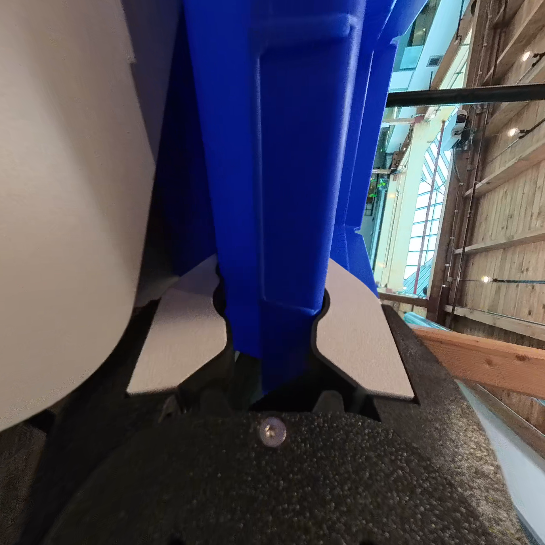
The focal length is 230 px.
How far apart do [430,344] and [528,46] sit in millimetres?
6609

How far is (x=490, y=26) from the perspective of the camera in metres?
4.75

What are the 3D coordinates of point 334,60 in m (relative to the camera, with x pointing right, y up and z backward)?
(0.014, 0.047, -0.051)

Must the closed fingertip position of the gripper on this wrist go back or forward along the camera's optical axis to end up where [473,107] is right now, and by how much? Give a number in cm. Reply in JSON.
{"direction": "forward", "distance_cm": 477.4}

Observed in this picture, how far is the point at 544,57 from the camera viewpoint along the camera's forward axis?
3.46m

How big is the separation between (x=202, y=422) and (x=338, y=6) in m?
0.09

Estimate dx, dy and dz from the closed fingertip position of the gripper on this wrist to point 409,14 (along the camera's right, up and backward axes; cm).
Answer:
(11.5, 20.8, -4.8)

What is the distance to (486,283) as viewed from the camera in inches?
165.54

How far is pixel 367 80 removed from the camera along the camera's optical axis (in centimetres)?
25.9

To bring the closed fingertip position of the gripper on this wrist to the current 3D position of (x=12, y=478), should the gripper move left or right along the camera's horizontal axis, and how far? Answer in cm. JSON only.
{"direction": "left", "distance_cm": 20.2}

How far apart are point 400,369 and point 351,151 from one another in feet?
1.01

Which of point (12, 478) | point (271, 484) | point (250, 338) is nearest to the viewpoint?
point (271, 484)

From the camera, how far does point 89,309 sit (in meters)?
0.06

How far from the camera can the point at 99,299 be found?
61 mm

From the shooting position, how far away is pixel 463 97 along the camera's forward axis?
846 mm

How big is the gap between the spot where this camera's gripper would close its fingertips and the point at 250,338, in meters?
0.05

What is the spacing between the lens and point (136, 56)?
6.1cm

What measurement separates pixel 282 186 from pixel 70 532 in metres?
0.08

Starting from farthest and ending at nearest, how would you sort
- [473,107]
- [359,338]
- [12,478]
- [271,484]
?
1. [473,107]
2. [12,478]
3. [359,338]
4. [271,484]

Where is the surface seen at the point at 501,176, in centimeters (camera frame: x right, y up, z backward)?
(397.7, 166.2, -396.7)

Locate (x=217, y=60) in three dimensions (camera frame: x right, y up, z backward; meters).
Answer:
(-0.014, 0.056, -0.060)

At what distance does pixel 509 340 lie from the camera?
3.43 m

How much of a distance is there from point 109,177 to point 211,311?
0.168ft

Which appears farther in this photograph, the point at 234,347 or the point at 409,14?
the point at 409,14

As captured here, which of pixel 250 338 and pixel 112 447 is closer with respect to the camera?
pixel 112 447

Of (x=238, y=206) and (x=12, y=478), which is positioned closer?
(x=238, y=206)

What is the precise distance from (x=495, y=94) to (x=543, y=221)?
380.4 centimetres
